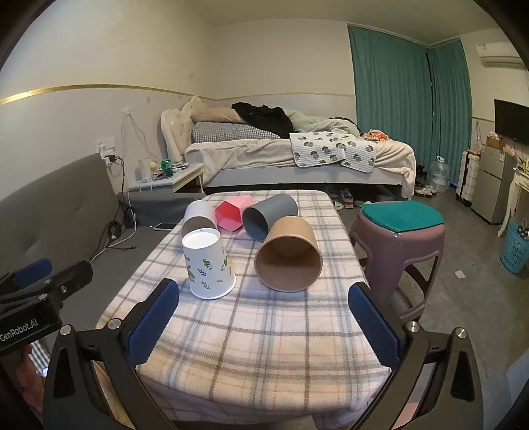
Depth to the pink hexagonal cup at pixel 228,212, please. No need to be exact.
~0.42 metres
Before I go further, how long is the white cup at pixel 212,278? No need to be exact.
~0.10 metres
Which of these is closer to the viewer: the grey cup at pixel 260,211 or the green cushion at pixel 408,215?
the grey cup
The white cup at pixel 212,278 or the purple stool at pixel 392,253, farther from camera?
the purple stool
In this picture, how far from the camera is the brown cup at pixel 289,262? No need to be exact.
~0.32 metres
